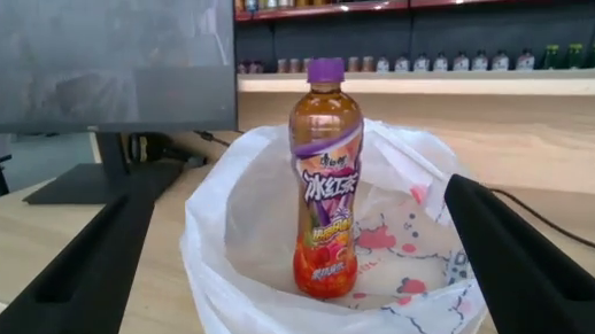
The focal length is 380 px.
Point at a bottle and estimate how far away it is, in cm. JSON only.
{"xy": [326, 118], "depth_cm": 30.8}
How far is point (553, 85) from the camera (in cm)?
47.7
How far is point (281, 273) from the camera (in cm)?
40.4
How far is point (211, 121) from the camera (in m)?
0.626
